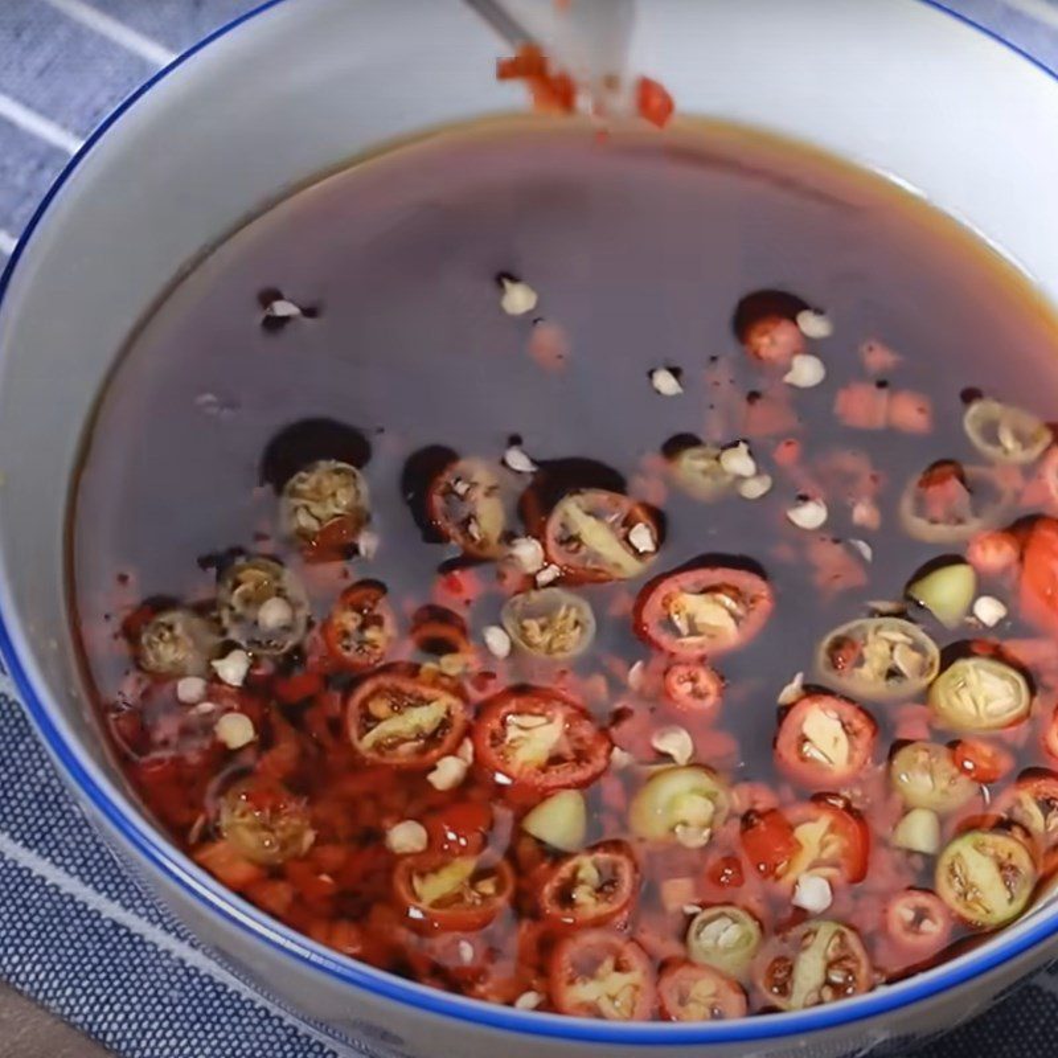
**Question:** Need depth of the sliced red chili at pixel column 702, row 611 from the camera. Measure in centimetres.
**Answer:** 27.8

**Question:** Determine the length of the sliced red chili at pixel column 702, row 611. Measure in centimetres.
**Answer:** 1.5

